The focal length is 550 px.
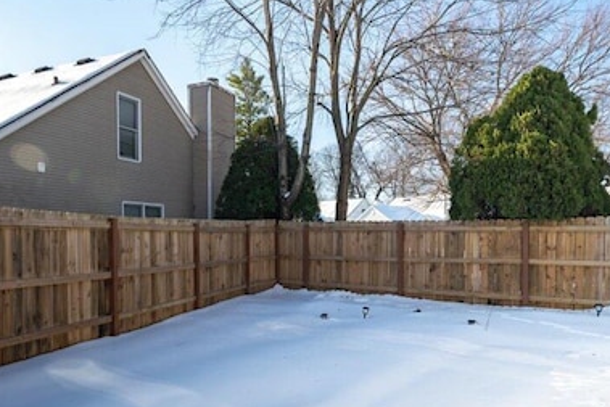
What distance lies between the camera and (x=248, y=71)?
28.2 meters

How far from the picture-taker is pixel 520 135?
1059 cm

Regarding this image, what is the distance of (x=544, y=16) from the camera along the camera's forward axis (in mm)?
16567

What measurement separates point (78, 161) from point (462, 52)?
11.2 meters

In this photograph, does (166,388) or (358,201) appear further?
(358,201)

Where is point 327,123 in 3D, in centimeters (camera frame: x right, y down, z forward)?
(59, -220, 1552)

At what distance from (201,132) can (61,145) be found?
4818 mm

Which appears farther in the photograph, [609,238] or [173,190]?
[173,190]

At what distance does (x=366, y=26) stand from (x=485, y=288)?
7.52 metres

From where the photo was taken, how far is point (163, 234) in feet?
26.3

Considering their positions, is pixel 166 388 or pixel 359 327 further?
pixel 359 327

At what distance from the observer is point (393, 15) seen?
14.5 m

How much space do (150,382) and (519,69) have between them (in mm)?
16691

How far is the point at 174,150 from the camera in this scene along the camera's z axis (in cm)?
1459

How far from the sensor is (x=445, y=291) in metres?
10.8

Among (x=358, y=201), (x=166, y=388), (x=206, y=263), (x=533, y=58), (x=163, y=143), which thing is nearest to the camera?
(x=166, y=388)

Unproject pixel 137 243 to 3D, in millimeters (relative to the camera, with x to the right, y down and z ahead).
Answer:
(-2314, 560, 7362)

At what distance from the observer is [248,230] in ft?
36.0

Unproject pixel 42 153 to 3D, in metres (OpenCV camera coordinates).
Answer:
(-5.33, -1.01, 10.80)

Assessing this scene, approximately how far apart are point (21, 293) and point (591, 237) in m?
8.92

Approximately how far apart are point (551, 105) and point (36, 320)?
9.39m

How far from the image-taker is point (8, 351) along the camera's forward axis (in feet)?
17.2

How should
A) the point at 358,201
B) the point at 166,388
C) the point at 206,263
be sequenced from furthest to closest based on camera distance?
the point at 358,201 → the point at 206,263 → the point at 166,388
